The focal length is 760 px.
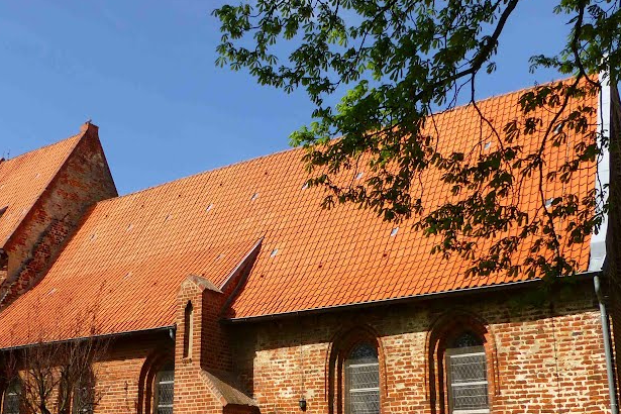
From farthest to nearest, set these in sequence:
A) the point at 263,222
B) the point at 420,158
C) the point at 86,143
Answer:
1. the point at 86,143
2. the point at 263,222
3. the point at 420,158

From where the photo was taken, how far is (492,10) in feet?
28.9

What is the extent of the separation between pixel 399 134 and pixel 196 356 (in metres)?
8.68

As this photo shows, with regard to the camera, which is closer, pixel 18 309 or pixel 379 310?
pixel 379 310

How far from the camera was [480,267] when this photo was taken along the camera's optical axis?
9444 millimetres

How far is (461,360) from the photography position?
14.3m

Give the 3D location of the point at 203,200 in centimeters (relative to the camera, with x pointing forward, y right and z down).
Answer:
(2212, -312, -19)

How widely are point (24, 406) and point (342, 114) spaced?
14099 millimetres

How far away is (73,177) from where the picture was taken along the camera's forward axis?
25702mm

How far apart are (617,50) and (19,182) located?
22899mm

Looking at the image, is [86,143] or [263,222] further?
[86,143]

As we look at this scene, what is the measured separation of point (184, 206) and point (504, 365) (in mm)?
11720

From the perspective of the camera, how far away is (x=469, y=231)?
9.46m

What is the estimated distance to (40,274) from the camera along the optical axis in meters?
23.7

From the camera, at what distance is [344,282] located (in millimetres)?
15939

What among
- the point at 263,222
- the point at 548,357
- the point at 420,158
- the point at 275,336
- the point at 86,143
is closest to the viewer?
the point at 420,158

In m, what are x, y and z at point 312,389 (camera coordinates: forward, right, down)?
(15.46, 0.04, 3.73)

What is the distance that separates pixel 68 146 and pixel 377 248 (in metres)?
14.5

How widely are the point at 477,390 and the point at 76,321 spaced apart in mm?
10324

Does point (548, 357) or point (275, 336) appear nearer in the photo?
point (548, 357)

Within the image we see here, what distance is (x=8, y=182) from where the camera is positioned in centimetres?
2783

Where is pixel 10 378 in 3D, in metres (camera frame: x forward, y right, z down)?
(19.49, -7.93, 4.52)

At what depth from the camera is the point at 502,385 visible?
13.4m
